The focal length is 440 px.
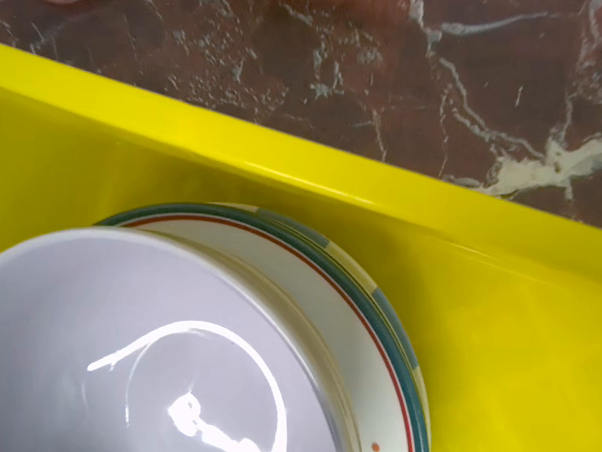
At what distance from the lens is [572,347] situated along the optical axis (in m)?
0.184

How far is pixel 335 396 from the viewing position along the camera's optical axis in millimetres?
118

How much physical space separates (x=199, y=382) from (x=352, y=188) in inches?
4.41

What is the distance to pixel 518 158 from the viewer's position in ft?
0.652

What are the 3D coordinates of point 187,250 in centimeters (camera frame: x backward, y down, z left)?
(-12.6, 0.7, 3.1)

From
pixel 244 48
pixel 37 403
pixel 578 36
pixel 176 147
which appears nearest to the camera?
pixel 176 147

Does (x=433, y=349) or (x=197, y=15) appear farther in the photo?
(x=197, y=15)

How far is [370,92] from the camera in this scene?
0.218 meters

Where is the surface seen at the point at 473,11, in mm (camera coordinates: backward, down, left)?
(-207, -92, -81)

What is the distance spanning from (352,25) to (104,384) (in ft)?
0.621

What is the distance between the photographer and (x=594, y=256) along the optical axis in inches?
4.04

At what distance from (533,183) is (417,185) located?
11.3cm

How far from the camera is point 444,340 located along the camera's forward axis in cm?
19.9

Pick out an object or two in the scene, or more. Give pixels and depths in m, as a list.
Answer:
- lilac bowl (99, 430): 0.185 m

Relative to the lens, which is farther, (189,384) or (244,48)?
(244,48)

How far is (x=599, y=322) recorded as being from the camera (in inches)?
7.16

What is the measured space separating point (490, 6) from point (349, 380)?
0.170m

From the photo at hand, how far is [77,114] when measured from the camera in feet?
0.467
